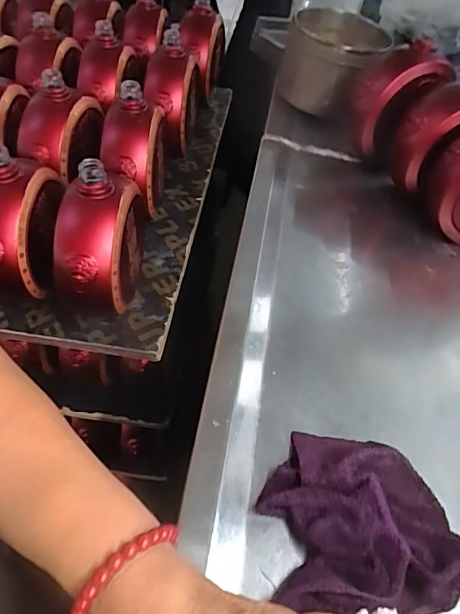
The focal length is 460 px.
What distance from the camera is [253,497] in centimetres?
31.4

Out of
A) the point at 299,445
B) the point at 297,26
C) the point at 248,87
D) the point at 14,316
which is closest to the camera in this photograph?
the point at 299,445

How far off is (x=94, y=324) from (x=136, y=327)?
0.04m

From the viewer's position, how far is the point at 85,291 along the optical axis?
0.41 m

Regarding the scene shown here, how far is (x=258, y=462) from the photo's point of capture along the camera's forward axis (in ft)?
1.07

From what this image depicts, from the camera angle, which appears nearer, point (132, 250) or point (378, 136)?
point (132, 250)

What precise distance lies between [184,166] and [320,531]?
21.49 inches

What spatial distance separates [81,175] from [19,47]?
0.38 m

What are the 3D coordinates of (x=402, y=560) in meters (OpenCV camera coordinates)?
(0.105, 0.155, 0.280)

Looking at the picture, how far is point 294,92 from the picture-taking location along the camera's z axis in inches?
26.97

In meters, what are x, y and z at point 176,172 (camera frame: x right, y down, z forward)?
(-0.081, -0.205, 0.699)

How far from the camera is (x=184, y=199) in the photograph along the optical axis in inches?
24.68

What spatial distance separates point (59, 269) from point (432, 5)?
0.67 metres

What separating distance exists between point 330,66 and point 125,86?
12.02 inches

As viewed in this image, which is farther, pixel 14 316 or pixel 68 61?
pixel 68 61

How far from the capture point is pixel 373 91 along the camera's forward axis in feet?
1.81

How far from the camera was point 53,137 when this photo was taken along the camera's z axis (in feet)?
1.69

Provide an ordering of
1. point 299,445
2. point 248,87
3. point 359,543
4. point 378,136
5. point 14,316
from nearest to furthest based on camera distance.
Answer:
point 359,543 < point 299,445 < point 14,316 < point 378,136 < point 248,87

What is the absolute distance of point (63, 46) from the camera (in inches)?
23.75

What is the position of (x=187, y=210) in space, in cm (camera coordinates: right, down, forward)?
(-5.8, -12.9, 61.6)

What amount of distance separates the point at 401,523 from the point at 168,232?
16.36 inches

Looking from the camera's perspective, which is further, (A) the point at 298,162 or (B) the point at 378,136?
(A) the point at 298,162

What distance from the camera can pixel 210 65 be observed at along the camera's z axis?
72.8 cm
